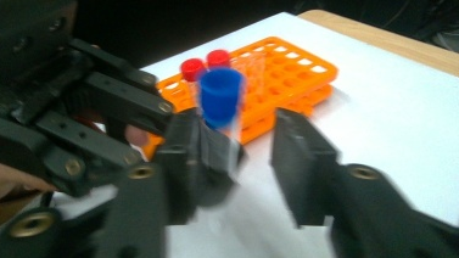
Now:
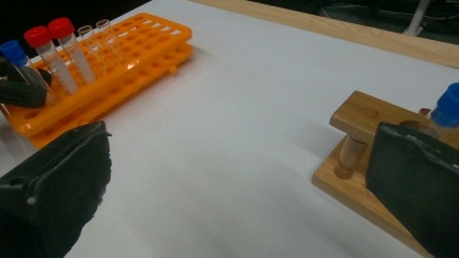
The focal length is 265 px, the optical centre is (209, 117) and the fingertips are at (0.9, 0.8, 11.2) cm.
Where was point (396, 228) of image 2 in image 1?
out of view
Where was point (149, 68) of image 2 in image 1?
[283, 108]
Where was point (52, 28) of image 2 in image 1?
[211, 62]
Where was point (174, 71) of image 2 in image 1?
[308, 112]
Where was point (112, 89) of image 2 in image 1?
[243, 126]
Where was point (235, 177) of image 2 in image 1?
out of view
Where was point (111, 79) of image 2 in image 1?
[248, 118]
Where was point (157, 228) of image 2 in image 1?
out of view
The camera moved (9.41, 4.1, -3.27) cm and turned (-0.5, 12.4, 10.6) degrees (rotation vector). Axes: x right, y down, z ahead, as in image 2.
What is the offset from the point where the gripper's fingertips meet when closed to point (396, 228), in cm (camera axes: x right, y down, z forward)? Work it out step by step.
Same point in image 1: out of view, so can't triangulate
Depth ~ 18.8 cm
Right of the camera ~ 13.4 cm
Down from the camera ~ 8.0 cm
From the fingertips = (right, down, depth) - fingertips = (13.4, 8.0, 18.8) - (0.9, 0.8, 11.2) = (12.5, 7.2, 7.6) cm
Between the fingers? no
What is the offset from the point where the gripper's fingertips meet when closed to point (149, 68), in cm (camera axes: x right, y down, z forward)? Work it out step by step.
Same point in image 1: (283, 108)
Lens distortion: small
Corrected for the turn = (283, 108) rotated by (0.5, -12.4, -10.6) degrees = (221, 98)
Shift in x = 221 - 149 = 72 px
Pixels from centre = 221 - 209 = 12 px
Depth = (focal length * move right - pixels from centre * move ahead) / shift = (265 * 9.41 - 12 * (-3.27)) / 72 = (2493.65 - (-39.24)) / 72 = 2532.89 / 72 = 35.2 cm
Right of the camera = (x - centre x) * depth / focal length = (149 - 209) * 35.2 / 265 = -8.0 cm
Down from the camera = (y - centre y) * depth / focal length = (68 - 117) * 35.2 / 265 = -6.5 cm
From the fingertips = (right, down, depth) - fingertips = (-8.0, -6.5, 35.2) - (0.9, 0.8, 11.2) = (-8.9, -7.3, 24.0) cm
Between the fingers? no
